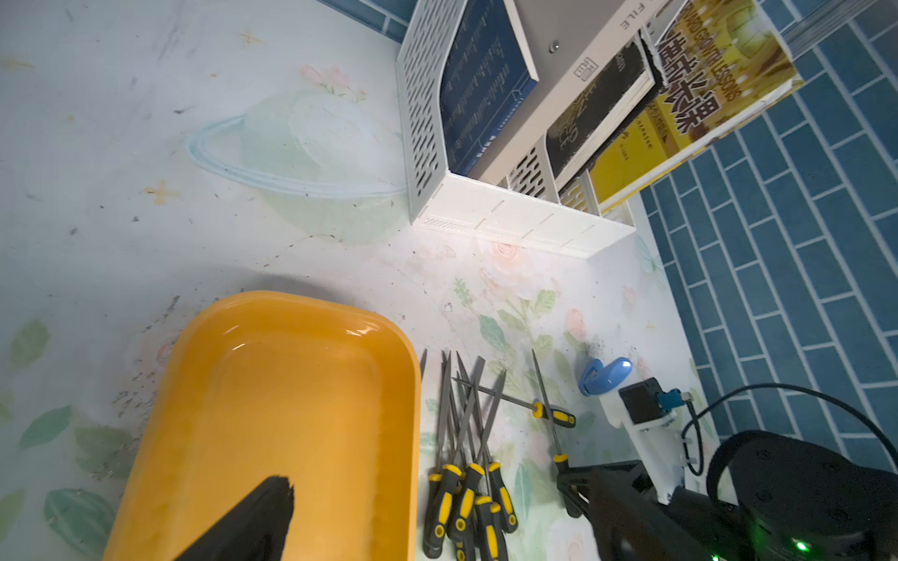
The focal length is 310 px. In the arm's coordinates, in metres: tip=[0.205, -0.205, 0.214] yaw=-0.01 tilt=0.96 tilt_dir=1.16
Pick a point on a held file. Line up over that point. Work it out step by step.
Held file: at (539, 379)
Where the gripper would land: (315, 453)
Offset right in the picture ≈ 0.265 m
Offset up in the picture ≈ 0.076 m
Picture right, in the arm's axes = (cos(yaw), sin(yaw)) = (cos(-0.01), sin(-0.01)) = (1.000, -0.010)
Picture up, in the arm's axes = (-sin(yaw), cos(yaw)) = (0.010, 1.000)
Move = offset right × picture right + offset up × picture up = 0.265 × (1.000, -0.010) + 0.076 × (0.010, 1.000) = (0.266, 0.073) m
Target = tip + move = (0.205, -0.205) + (0.266, 0.073) = (0.471, -0.132) m
Distance to move = √(0.266² + 0.073²) = 0.276 m
Lined up before the move (within 0.02 m)? 0.276 ≥ 0.02, so no
